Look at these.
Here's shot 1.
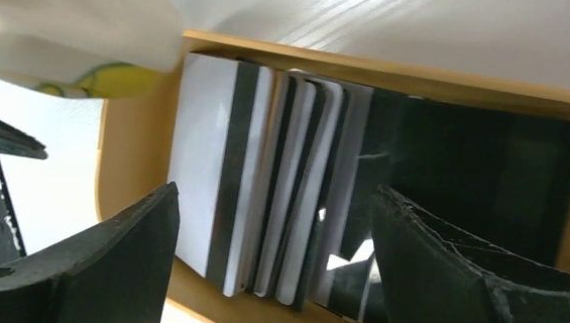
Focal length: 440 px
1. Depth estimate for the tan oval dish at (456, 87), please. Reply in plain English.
The distance between the lens and the tan oval dish at (456, 87) is 11.9cm.
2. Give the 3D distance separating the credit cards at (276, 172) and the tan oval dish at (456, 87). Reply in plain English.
The estimated distance from the tan oval dish at (456, 87) to the credit cards at (276, 172) is 6.9cm.
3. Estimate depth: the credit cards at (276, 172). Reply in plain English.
Seen from the camera, the credit cards at (276, 172) lie at a depth of 16.1cm.
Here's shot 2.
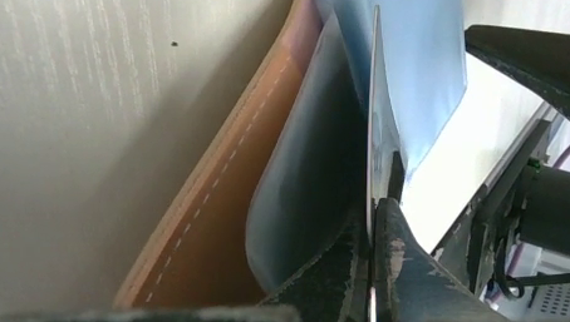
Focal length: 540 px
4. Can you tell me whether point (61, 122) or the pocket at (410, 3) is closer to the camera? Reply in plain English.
Of point (61, 122) and the pocket at (410, 3), nearest the camera position is point (61, 122).
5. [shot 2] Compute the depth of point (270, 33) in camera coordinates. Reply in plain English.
The z-distance from the camera to point (270, 33) is 12.0cm.
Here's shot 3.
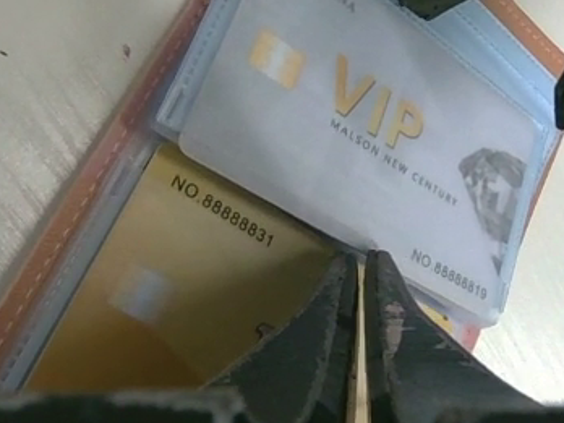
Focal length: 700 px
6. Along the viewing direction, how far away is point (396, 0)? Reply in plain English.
The depth at point (396, 0) is 15.9cm.
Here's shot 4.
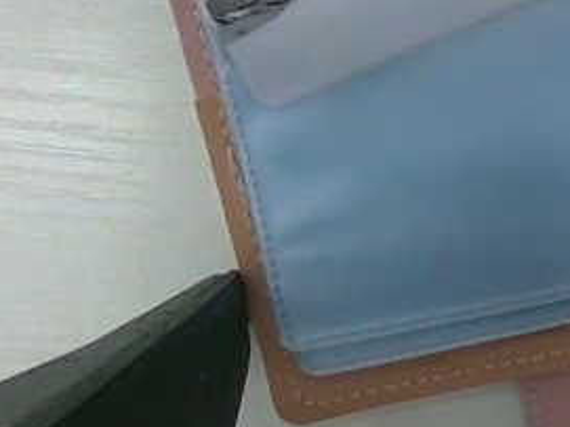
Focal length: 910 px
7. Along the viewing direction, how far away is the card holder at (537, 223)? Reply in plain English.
The card holder at (537, 223) sits 14.2cm from the camera.
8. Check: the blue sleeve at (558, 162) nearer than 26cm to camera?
yes
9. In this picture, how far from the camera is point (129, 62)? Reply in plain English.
In camera coordinates, point (129, 62) has a depth of 15.1cm.
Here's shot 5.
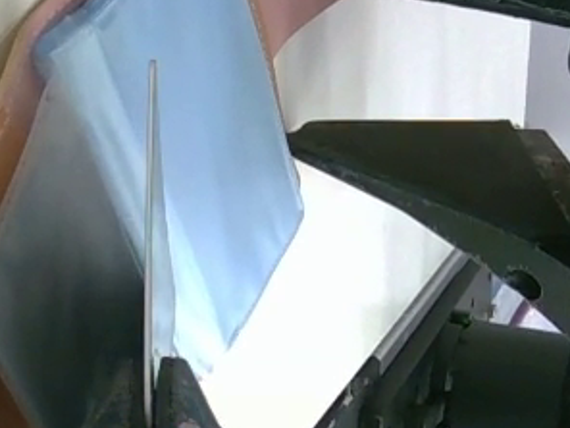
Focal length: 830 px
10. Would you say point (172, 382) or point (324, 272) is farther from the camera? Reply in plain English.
Of point (172, 382) and point (324, 272), the camera is farther from point (324, 272).
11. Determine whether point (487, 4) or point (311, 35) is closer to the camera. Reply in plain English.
Between point (311, 35) and point (487, 4), the nearer to the camera turns out to be point (487, 4).
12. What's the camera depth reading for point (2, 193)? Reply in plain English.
Point (2, 193) appears at a camera distance of 13.9cm.
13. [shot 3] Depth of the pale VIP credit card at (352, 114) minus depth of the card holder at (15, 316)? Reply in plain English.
Relative to the camera, the pale VIP credit card at (352, 114) is deeper than the card holder at (15, 316) by 2.6cm.
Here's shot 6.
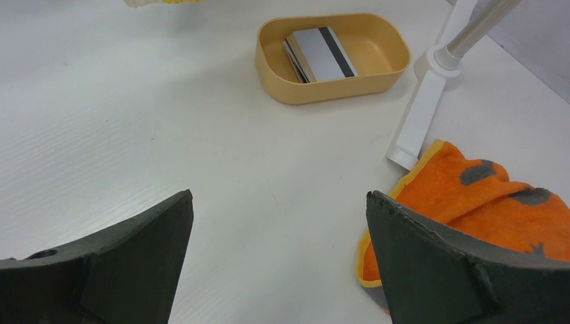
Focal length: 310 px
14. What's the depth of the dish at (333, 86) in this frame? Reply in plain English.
By my estimate, the dish at (333, 86) is 34.7cm from the camera.
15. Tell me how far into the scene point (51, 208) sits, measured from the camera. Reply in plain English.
Point (51, 208) lies at roughly 26.6cm from the camera.
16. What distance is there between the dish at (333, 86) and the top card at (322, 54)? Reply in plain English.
The actual distance between the dish at (333, 86) and the top card at (322, 54) is close to 4.7cm.
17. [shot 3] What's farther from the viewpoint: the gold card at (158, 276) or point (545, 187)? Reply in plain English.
Of the gold card at (158, 276) and point (545, 187), the more distant from the viewpoint is point (545, 187).
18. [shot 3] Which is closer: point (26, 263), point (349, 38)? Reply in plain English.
Depth-wise, of point (26, 263) and point (349, 38), the nearer is point (26, 263).
